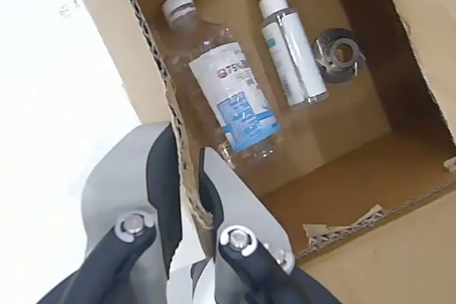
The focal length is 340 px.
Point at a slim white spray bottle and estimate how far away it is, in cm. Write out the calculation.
Location: (288, 50)
Edges: (267, 44), (305, 30)
Span in pixels = √((305 - 267)² + (44 - 30)²) = 40 px
Physical span ≈ 3.2 cm
Distance = focal length × physical span / span in pixels = 340 × 3.2 / 40 = 27.2 cm
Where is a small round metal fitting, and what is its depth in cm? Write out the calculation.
Location: (339, 53)
Edges: (327, 30), (349, 81)
Span in pixels = √((349 - 327)² + (81 - 30)²) = 56 px
Physical span ≈ 4.9 cm
Distance = focal length × physical span / span in pixels = 340 × 4.9 / 56 = 29.8 cm
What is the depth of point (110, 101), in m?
0.316
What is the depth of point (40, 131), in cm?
31.9
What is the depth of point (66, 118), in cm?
31.8
